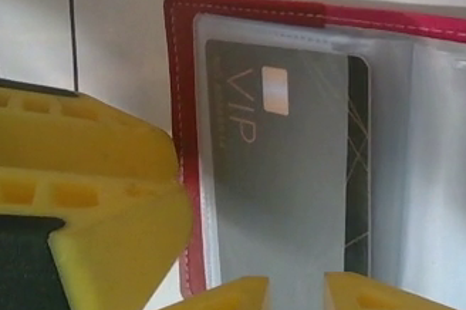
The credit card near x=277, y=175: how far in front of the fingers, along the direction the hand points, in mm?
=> 56 millimetres.
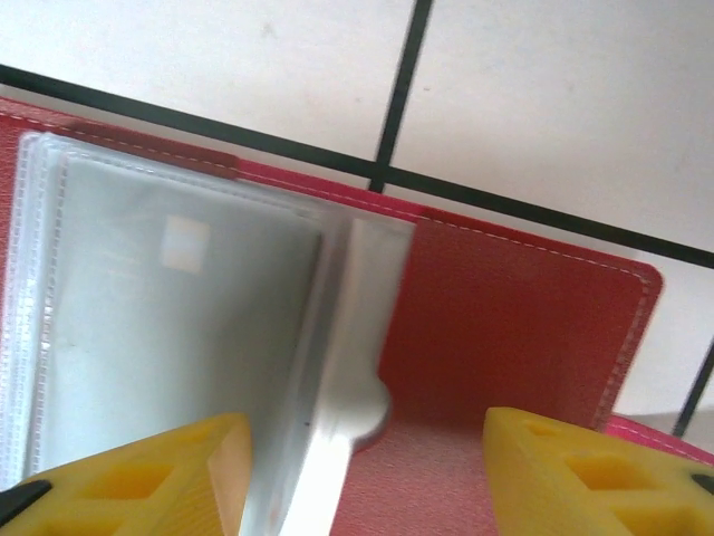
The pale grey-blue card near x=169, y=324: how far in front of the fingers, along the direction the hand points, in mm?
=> 12 millimetres.
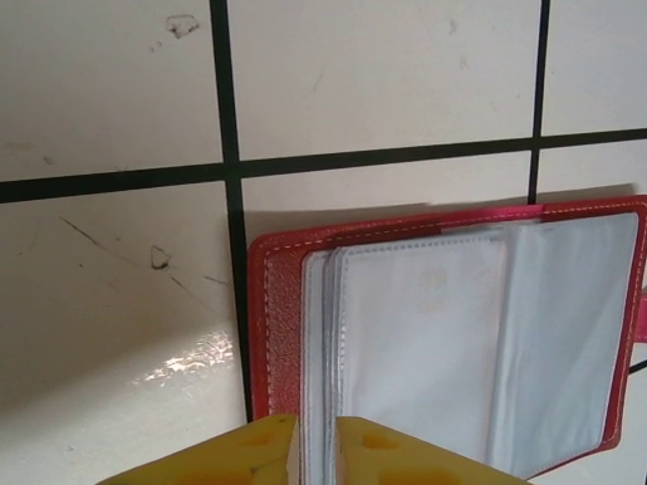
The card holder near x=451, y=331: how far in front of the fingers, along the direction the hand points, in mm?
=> 49 millimetres.
